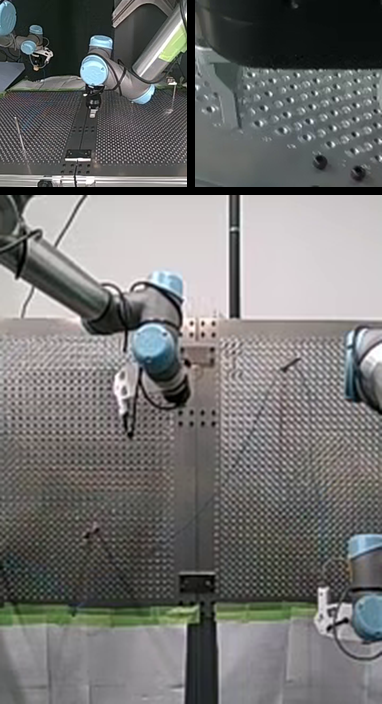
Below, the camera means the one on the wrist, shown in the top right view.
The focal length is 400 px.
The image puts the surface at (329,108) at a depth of 35.6cm.
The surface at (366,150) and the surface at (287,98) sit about 8.1cm from each other.
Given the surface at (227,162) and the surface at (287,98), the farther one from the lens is the surface at (287,98).
